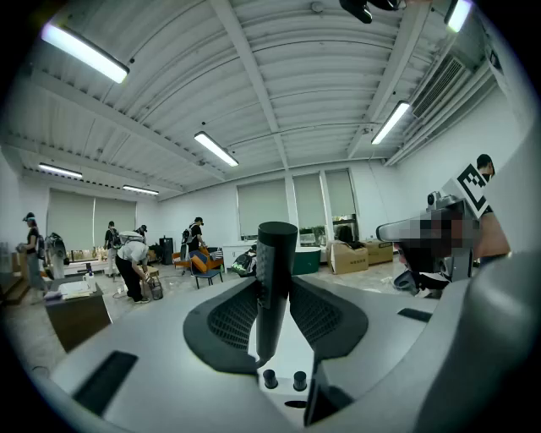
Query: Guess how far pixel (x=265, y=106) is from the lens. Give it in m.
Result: 1.352 m
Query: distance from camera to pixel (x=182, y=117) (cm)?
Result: 138.0 cm
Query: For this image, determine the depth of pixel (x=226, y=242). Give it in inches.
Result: 143.0 in
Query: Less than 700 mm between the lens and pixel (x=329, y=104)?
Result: no
